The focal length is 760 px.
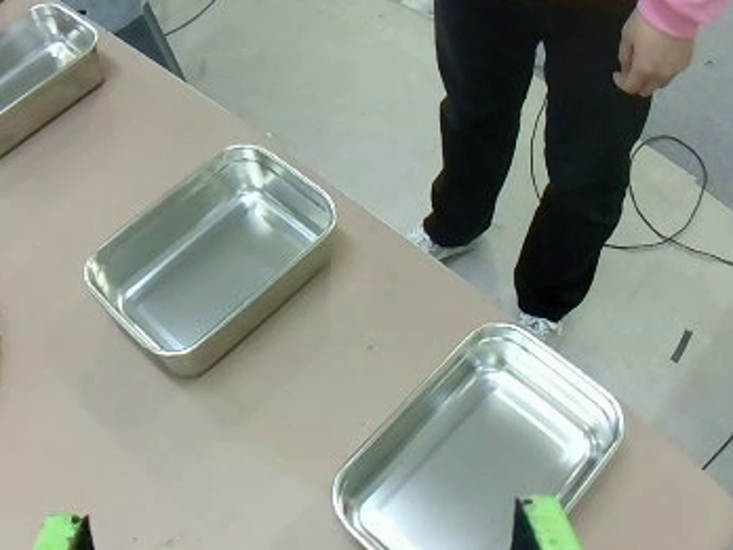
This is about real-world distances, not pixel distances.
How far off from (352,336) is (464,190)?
96.8 cm

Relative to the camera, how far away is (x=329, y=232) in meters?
0.574

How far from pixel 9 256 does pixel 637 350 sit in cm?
132.9

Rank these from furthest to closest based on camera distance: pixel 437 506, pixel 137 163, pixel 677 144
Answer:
pixel 677 144, pixel 137 163, pixel 437 506

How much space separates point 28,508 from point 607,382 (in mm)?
1289

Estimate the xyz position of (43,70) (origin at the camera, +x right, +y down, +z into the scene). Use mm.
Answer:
(-351, -232, 765)

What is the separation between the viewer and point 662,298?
1.649 meters

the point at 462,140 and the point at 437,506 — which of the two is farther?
the point at 462,140

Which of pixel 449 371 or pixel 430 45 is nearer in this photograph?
pixel 449 371

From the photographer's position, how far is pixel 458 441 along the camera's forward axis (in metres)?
0.541

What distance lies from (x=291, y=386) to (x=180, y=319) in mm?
112

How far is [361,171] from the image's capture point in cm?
187.6

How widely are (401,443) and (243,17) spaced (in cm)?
197.3

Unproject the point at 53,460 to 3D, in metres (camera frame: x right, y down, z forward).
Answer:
(-0.236, 0.141, 0.531)

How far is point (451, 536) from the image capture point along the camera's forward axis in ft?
1.651

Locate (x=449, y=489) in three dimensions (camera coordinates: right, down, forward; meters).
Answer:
(0.061, 0.151, 0.522)

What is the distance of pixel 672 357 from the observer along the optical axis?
1573 millimetres

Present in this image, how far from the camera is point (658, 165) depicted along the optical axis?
1.856 m

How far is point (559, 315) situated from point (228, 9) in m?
1.420

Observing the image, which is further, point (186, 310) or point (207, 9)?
point (207, 9)

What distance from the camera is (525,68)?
1.205m

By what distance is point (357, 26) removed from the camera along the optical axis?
7.146 feet

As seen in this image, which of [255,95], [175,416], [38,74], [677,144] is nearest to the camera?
[175,416]
